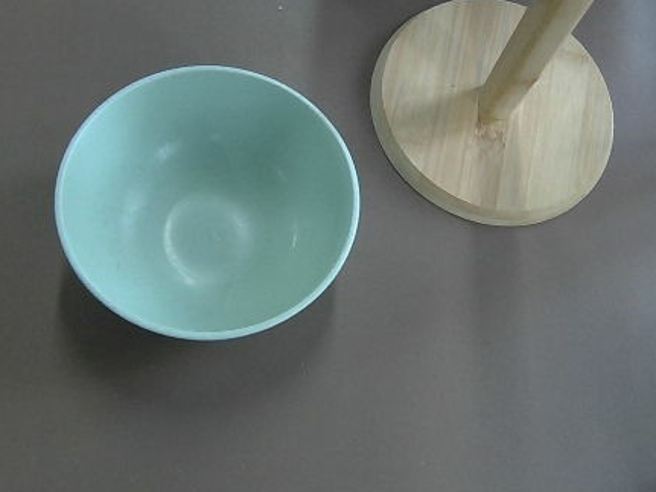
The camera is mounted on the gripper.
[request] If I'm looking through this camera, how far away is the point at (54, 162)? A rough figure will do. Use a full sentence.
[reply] The point at (54, 162) has a depth from the camera of 38 cm.
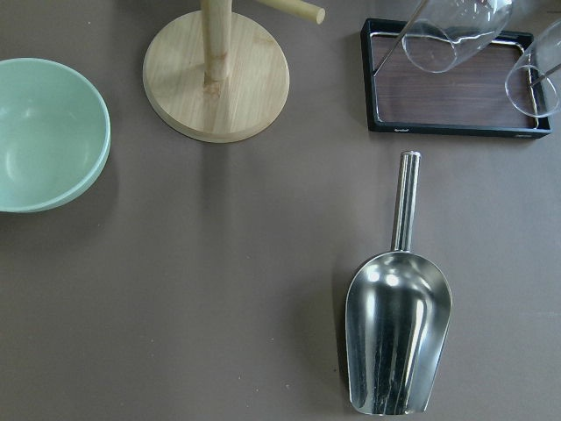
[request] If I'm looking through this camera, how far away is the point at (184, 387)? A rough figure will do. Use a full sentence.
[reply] The point at (184, 387) has a depth from the camera of 35 cm.
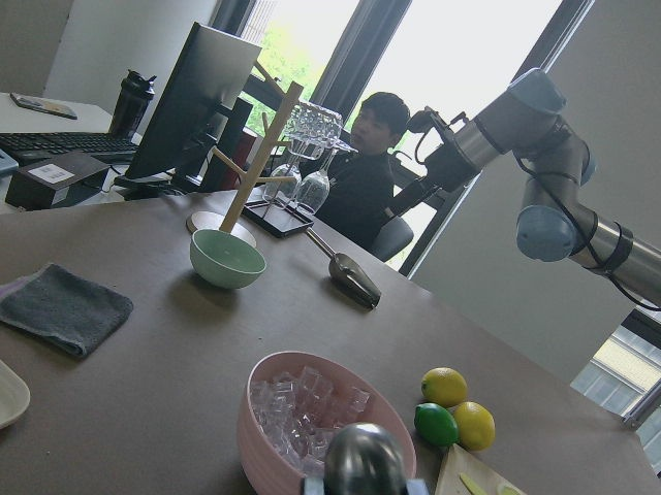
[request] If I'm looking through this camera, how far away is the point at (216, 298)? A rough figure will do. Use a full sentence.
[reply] The point at (216, 298) has a depth from the camera of 77 cm.
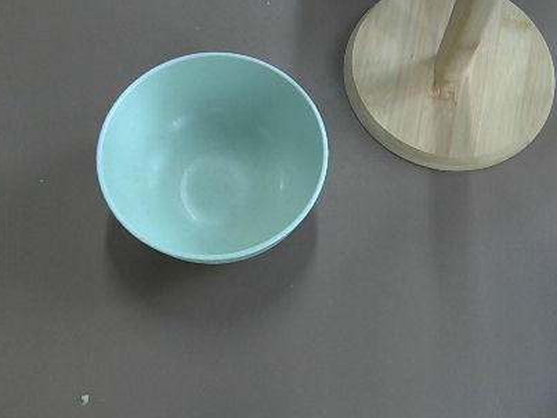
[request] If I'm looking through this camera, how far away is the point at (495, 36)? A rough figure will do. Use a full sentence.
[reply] The point at (495, 36) has a depth from the camera of 45 cm.
